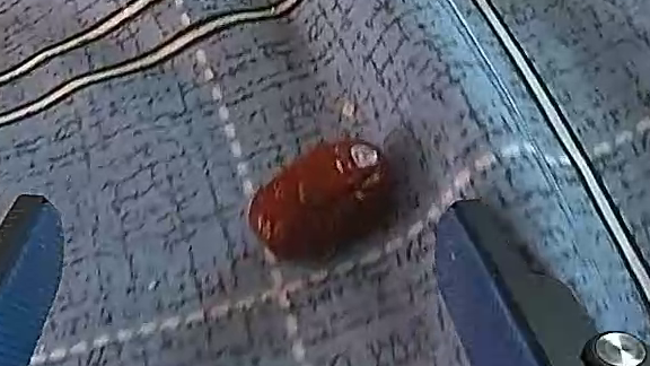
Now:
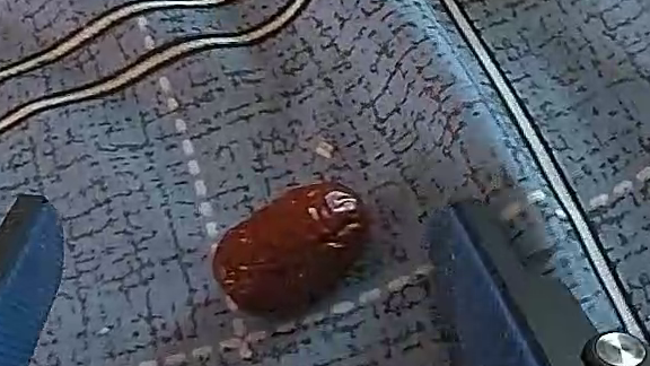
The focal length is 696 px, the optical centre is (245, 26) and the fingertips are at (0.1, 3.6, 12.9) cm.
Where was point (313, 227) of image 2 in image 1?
[340, 180]
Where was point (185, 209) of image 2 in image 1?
[223, 170]
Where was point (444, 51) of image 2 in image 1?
[449, 16]
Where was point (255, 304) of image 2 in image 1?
[291, 254]
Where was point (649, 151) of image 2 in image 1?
[647, 105]
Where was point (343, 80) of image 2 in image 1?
[362, 45]
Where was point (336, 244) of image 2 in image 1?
[361, 195]
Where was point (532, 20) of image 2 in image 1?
out of view
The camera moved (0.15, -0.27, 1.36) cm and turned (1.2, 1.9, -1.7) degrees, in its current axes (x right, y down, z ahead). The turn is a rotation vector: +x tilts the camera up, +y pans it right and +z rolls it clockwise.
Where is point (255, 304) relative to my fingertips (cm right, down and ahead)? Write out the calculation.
Same point in image 1: (291, 254)
Lens distortion: too large to triangulate
Depth ≈ 12.0 cm
Right of the camera ≈ 0.2 cm
Down from the camera ≈ 5.1 cm
Offset = (right, down, depth) - fingertips = (0.2, 5.1, 12.0) - (0.1, 3.6, 12.9) = (0.1, 1.5, -0.9) cm
Would the fingertips close on that exact spot? maybe
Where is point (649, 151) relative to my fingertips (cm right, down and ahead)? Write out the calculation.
Same point in image 1: (647, 105)
Lens distortion: significant, but it mostly cancels in the depth
Without the rotation = (647, 105) rotated by (-1.2, -1.9, 1.7) degrees = (615, 130)
Parallax in x = 615 - 649 = -34 px
Pixels from centre = 615 - 245 = 370 px
Depth = (focal length * move right - pixels from centre * move ahead) / parallax = (696 * 0.15 - 370 * 1.36) / (-34) = (104.4 - 503.2) / (-34) = -398.8 / (-34) = 11.7 cm
Right of the camera ≈ 7.8 cm
Down from the camera ≈ 2.4 cm
Offset = (right, down, depth) - fingertips = (7.8, 2.4, 11.7) - (0.1, 3.6, 12.9) = (7.7, -1.2, -1.2) cm
Would the fingertips close on that exact spot? no
